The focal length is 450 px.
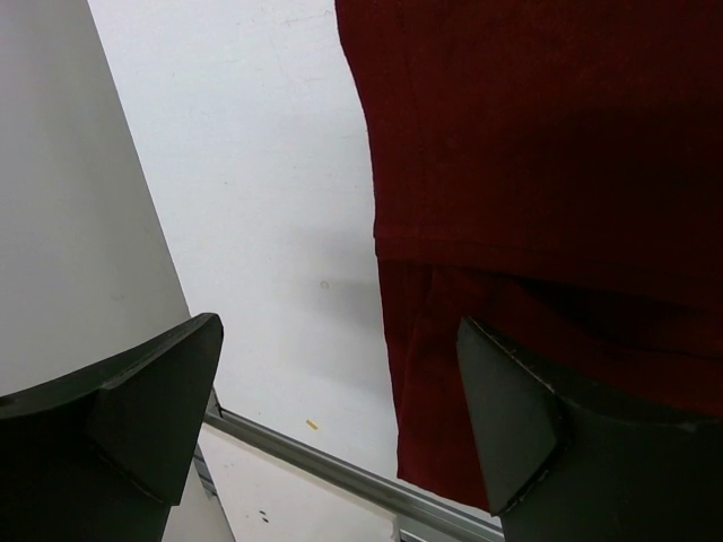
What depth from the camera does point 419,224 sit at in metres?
0.160

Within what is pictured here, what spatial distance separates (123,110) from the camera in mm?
241

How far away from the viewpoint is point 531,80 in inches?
4.86

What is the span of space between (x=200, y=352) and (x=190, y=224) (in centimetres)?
14.3

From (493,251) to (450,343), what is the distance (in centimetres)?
4.8

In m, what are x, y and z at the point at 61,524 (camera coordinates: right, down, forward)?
(-0.049, 0.042, 0.074)

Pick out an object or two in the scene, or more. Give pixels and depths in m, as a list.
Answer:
- metal rail [339,469]: 0.285 m
- red cloth [542,169]: 0.132 m

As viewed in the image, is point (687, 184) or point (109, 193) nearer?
point (687, 184)

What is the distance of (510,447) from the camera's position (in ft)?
0.324

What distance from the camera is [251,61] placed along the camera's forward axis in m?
0.182

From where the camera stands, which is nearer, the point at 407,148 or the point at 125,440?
the point at 125,440

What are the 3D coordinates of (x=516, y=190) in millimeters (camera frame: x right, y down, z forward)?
(51, -27, 138)

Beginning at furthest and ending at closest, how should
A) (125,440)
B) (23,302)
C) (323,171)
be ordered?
(23,302) → (323,171) → (125,440)

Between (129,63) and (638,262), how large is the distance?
242 millimetres

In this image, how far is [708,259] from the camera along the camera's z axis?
0.396 ft

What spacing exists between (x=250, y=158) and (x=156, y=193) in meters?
0.085

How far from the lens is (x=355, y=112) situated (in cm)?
16.7

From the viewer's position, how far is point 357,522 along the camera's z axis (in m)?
0.291
